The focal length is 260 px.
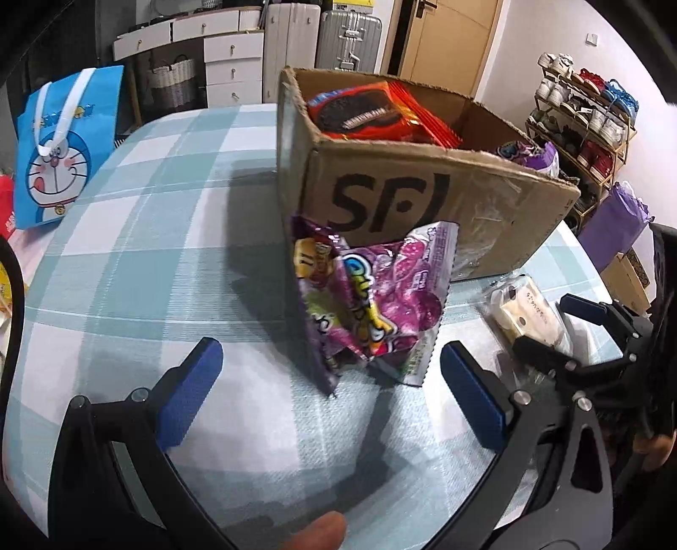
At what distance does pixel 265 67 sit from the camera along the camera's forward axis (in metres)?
1.550

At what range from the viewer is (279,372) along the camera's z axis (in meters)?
0.171

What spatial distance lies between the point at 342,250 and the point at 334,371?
0.075m

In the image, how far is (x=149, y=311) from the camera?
18.0cm

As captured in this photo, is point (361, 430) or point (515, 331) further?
point (515, 331)

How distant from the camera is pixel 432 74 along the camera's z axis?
206.1 cm

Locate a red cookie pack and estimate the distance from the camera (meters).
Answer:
(363,111), 0.149 meters

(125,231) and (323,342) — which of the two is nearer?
(323,342)

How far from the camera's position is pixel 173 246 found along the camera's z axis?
226 mm

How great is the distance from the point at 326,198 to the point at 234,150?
302mm

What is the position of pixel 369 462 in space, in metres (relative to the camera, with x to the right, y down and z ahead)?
(0.025, 0.130, 0.137)

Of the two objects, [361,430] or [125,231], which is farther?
[125,231]

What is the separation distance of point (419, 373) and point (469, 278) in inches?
4.67

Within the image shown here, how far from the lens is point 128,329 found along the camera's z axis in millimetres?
166

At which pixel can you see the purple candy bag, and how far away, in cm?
(367,305), 13.0 cm

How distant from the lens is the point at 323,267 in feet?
0.454

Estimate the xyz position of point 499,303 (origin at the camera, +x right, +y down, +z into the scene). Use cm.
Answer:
(15.6, 3.4, 20.5)

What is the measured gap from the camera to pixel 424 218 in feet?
0.492

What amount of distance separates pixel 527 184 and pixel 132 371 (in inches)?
12.66
